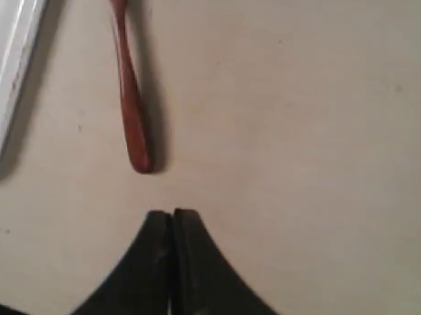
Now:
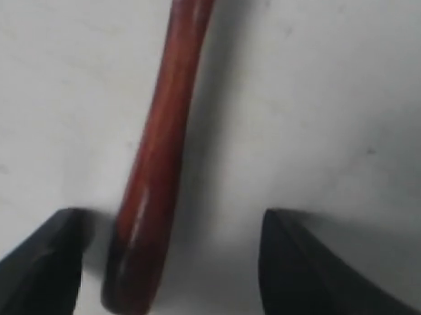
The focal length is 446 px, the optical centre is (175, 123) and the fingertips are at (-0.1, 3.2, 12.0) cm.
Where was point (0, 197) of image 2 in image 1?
[84, 126]
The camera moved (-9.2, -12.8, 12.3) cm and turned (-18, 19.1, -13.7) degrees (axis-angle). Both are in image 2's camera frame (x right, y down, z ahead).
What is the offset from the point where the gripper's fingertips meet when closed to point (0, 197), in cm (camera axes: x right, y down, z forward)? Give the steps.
Same point in image 1: (84, 126)
Lens distortion: small
With the camera's turn undone = (84, 126) rotated by (18, -19.1, 13.7) degrees = (-79, -76)
Disparity in y = -76 − 197 = -273 px
Pixels from centre = -76 − 123 = -199 px
Depth = (focal length × move down − pixels from centre × move ahead) / disparity = (446 × (-12.8) − (-199) × 12.3) / (-273) = (-5708.8 − (-2447.7)) / (-273) = -3261.1 / (-273) = 11.9 cm
Right of the camera = (x − centre x) × depth / focal length = (0 − 175) × 11.9 / 446 = -4.7 cm
Down from the camera = (y − centre y) × depth / focal length = (197 − 123) × 11.9 / 446 = 2.0 cm
Offset = (right, down, depth) − fingertips = (-4.7, 2.0, 11.9) − (-0.1, 3.2, 12.0) = (-4.6, -1.2, -0.1) cm
Would the fingertips close on that exact spot? maybe
